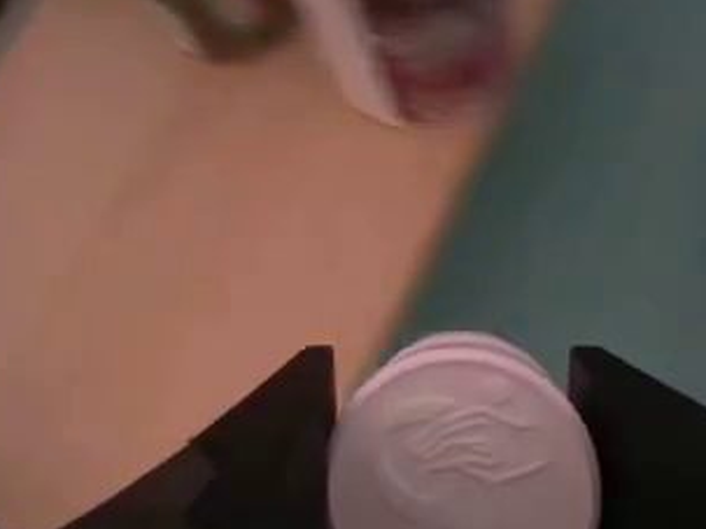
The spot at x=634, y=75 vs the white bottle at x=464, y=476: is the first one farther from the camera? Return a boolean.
True

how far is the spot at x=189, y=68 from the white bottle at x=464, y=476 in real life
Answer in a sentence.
The white bottle at x=464, y=476 and the spot at x=189, y=68 are 240 mm apart.

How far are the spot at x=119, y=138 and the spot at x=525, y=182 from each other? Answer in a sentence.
The distance from the spot at x=119, y=138 to the spot at x=525, y=182 is 212 mm.

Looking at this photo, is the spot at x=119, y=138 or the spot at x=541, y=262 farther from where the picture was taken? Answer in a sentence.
Between the spot at x=119, y=138 and the spot at x=541, y=262, the more distant from the lens is the spot at x=541, y=262.

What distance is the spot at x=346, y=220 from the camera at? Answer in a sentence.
The distance between the camera and the spot at x=346, y=220 comes out to 258 mm.

